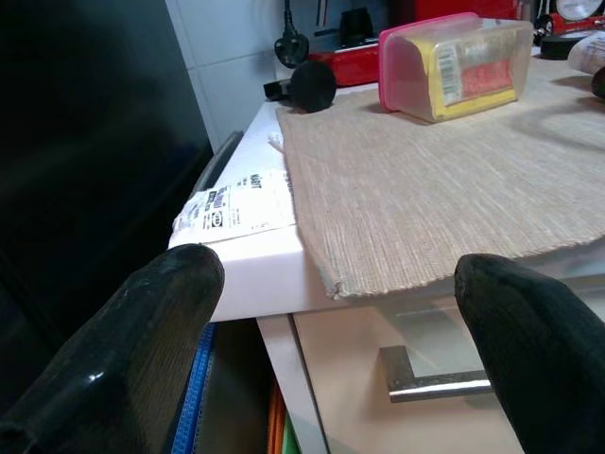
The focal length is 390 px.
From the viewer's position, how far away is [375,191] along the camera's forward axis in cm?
19.8

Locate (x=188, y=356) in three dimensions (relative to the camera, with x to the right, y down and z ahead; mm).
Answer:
(-25, 27, 81)

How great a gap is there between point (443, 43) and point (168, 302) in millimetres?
270

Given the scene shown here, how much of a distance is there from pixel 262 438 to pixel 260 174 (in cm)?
19.7

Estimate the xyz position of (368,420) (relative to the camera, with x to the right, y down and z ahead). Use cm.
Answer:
(4.2, 12.6, 24.8)

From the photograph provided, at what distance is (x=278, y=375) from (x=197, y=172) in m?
0.408

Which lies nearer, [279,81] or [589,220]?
[589,220]

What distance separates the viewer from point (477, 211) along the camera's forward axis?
0.164 metres

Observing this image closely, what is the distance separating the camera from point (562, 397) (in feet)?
0.198

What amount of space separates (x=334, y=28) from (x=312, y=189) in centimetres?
46.6

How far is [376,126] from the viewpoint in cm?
29.8

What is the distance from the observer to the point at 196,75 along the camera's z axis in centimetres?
66.7

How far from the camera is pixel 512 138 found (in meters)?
0.228

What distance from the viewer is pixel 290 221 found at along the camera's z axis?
187 millimetres

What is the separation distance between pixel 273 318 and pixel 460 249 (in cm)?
10.3

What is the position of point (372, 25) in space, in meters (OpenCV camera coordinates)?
(0.104, -0.306, 0.577)

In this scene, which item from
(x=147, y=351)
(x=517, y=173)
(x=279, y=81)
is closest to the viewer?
(x=147, y=351)

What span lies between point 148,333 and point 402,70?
11.04 inches

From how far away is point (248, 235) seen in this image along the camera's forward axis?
0.183 metres

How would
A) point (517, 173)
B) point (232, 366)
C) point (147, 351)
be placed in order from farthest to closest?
point (232, 366) > point (517, 173) > point (147, 351)

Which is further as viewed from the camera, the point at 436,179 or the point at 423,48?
the point at 423,48

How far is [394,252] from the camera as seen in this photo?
15.2 cm

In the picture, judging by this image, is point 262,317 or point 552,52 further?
point 552,52
